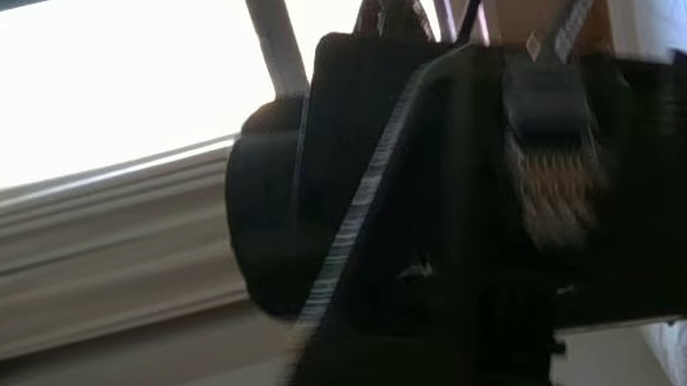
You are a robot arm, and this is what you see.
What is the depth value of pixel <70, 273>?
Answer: 3269 mm
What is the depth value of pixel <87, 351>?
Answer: 3417 mm
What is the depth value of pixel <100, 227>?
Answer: 3213 mm
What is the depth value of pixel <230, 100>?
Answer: 3202 mm
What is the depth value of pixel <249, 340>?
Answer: 3395 mm
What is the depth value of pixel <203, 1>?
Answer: 3026 mm
